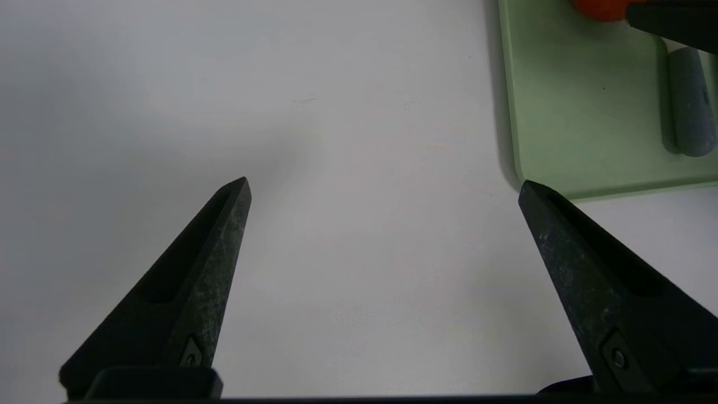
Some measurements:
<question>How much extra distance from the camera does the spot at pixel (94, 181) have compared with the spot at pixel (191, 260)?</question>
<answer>5.9 inches</answer>
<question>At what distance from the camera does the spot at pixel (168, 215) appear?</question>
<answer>9.5 inches</answer>
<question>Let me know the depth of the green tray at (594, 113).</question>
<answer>11.1 inches</answer>
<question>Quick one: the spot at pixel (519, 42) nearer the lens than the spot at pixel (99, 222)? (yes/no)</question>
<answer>no</answer>
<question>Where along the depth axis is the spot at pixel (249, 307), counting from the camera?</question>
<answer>9.7 inches</answer>
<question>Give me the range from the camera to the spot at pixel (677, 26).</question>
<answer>7.5 inches</answer>
